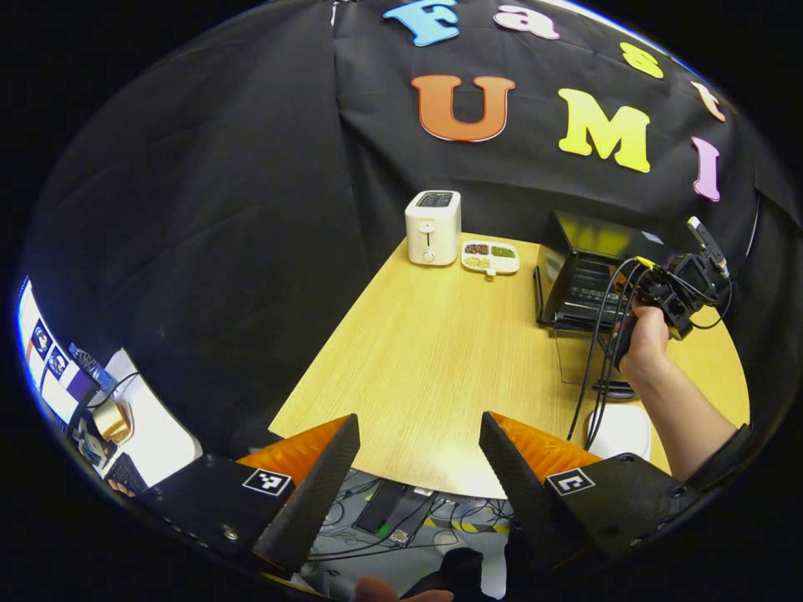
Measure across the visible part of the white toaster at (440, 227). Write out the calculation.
Physical size ≈ 12.8 cm
Endpoints: (406, 227), (460, 227)
Apparent size = 460 − 406 = 54 px
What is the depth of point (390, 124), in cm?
68.3
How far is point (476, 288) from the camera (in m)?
0.606
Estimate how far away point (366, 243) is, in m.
1.008
